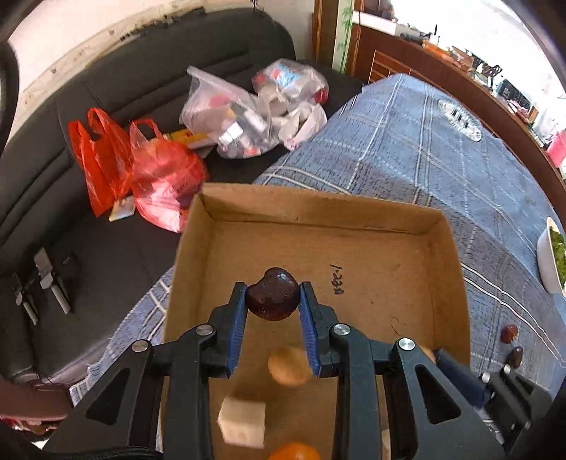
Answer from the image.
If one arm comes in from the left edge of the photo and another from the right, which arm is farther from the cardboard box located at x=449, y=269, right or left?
Left
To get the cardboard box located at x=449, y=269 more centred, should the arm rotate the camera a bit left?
No
